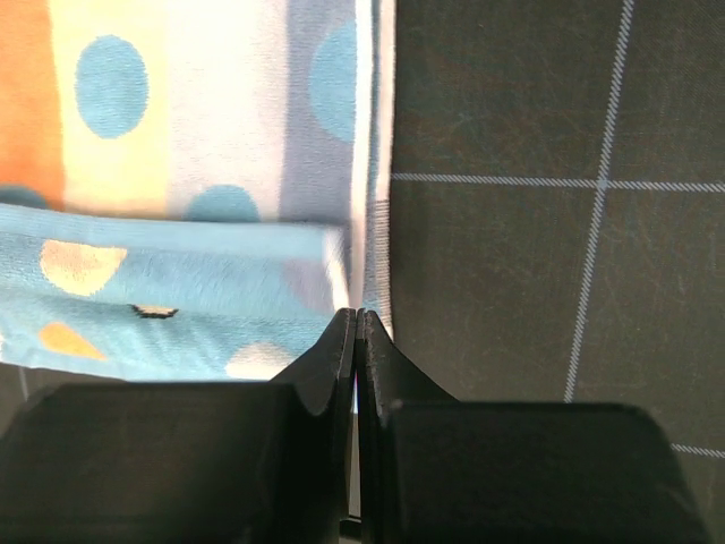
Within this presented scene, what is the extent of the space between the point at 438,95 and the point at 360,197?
52 millimetres

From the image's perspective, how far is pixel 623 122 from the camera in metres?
0.164

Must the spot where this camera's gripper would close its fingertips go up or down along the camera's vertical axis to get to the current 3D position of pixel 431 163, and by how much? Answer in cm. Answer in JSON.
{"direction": "up", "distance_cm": 6.3}

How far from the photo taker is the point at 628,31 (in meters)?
0.157

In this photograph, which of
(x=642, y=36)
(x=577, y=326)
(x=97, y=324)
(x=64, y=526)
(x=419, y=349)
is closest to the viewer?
(x=64, y=526)

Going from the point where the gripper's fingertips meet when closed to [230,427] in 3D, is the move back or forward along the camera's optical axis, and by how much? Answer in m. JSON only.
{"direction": "back", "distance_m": 0.117}

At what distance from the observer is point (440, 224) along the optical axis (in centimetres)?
19.0

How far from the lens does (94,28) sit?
8.16 inches

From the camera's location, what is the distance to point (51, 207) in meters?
0.236

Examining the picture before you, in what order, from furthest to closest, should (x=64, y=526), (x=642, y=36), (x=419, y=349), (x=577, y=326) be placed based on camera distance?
(x=419, y=349), (x=577, y=326), (x=642, y=36), (x=64, y=526)

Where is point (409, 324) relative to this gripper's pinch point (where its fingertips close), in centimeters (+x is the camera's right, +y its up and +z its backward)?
(2.3, -0.6, -5.4)

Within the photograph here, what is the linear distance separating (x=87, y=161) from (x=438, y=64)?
180 millimetres

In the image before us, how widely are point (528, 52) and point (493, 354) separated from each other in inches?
4.85

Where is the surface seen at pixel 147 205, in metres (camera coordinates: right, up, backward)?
(-0.109, 0.033, -0.223)

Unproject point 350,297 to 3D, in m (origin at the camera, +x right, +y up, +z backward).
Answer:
(-0.006, -0.012, -0.199)

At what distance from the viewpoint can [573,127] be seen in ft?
0.553

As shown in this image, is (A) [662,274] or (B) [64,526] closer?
(B) [64,526]

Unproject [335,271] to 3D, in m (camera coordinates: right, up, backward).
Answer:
(-0.012, 0.000, -0.192)

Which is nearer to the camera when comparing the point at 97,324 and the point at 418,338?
the point at 418,338

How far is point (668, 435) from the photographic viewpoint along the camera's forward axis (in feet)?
0.606

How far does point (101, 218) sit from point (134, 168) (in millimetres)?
30

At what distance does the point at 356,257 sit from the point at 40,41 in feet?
0.622

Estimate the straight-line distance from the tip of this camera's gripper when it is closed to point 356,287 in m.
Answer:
0.050

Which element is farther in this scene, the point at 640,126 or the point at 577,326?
the point at 577,326

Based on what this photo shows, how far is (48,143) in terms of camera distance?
227mm

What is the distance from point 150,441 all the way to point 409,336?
0.177 metres

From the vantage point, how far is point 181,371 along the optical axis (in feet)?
0.785
